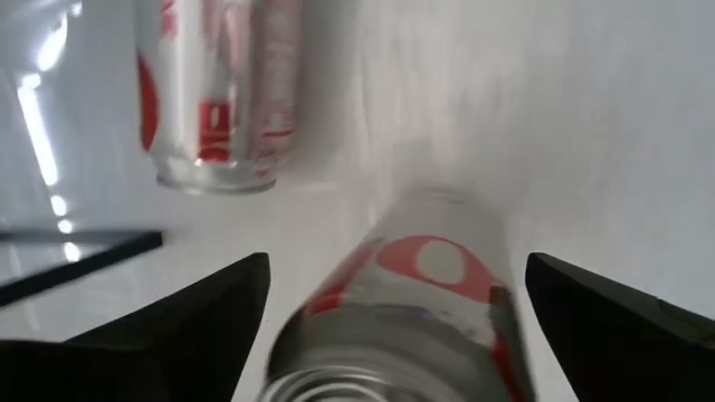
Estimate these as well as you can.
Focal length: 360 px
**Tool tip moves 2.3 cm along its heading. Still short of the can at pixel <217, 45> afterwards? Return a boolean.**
true

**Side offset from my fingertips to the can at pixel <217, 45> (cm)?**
left 5.9 cm

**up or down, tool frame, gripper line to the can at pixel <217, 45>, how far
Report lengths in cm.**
up 6.5 cm

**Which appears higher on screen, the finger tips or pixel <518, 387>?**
the finger tips

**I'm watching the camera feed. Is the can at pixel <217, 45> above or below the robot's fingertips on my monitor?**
above

